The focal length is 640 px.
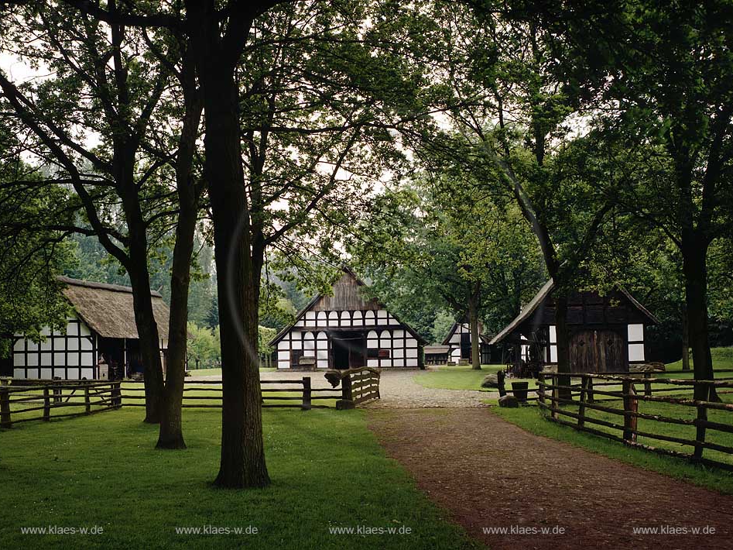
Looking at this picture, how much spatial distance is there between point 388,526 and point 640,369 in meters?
29.7

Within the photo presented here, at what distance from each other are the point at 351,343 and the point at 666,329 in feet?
79.8

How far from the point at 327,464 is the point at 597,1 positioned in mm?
8392

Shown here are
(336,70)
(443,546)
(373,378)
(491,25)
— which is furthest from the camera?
(373,378)

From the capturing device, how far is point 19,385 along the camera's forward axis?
2615 cm

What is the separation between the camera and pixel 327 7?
45.6 ft

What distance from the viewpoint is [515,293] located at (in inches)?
1959

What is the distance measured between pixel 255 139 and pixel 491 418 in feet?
35.7

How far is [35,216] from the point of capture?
54.6ft

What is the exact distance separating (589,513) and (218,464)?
658 cm

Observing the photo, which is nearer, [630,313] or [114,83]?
[114,83]

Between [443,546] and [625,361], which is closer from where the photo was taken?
[443,546]

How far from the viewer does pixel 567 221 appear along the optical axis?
737 inches

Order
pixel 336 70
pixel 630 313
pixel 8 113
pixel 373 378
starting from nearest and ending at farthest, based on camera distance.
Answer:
pixel 336 70, pixel 8 113, pixel 373 378, pixel 630 313

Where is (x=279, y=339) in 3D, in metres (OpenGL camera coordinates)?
(-7.35, -5.44, -54.05)

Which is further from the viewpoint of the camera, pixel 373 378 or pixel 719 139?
pixel 373 378

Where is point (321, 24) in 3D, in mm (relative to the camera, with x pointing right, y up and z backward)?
(-1007, 5626, -14433)

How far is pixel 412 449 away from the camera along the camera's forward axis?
13272mm

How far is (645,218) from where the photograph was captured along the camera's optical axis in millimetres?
17593

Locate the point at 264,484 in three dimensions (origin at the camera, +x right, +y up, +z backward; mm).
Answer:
(-1473, -3020, -9273)

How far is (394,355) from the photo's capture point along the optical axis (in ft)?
174

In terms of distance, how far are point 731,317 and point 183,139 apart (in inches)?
1433

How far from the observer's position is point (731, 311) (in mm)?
37561
